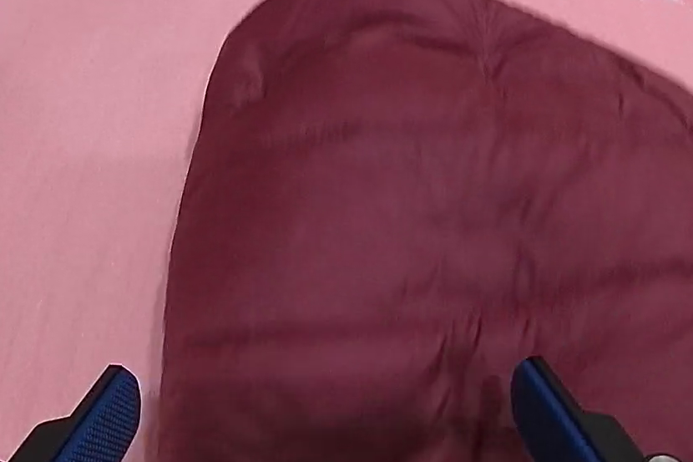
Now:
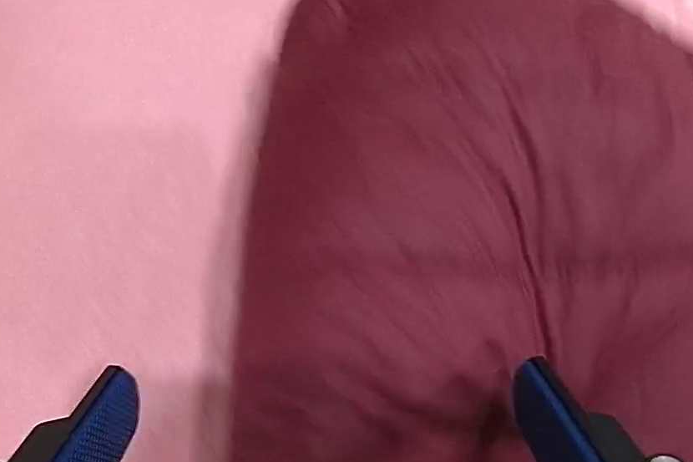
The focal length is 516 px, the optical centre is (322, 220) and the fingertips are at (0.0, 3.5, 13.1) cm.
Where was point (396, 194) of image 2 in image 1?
[296, 261]
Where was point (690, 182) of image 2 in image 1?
[620, 206]
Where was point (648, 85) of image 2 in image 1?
[565, 114]
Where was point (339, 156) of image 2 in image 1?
[248, 223]
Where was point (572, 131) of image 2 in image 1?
[479, 174]
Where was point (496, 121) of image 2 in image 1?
[396, 174]
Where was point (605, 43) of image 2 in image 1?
[520, 75]
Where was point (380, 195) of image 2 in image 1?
[282, 262]
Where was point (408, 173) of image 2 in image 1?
[309, 239]
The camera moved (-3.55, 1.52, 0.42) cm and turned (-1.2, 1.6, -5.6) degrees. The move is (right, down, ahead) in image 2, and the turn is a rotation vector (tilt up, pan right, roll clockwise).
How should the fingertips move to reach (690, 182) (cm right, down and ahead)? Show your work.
Match in image 1: (620, 206)
Lens distortion: too large to triangulate
Estimated depth ≈ 14.1 cm
Right of the camera ≈ 12.4 cm
Down from the camera ≈ -1.3 cm
Offset = (right, down, depth) - fingertips = (12.4, -1.3, 14.1) - (0.0, 3.5, 13.1) = (12.4, -4.8, 1.0) cm
Would the fingertips close on that exact spot? no
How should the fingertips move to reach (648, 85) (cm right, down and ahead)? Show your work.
Match in image 1: (565, 114)
Lens distortion: too large to triangulate
Estimated depth ≈ 15.5 cm
Right of the camera ≈ 11.8 cm
Down from the camera ≈ -4.9 cm
Offset = (right, down, depth) - fingertips = (11.8, -4.9, 15.5) - (0.0, 3.5, 13.1) = (11.8, -8.4, 2.4) cm
Would the fingertips close on that exact spot? no
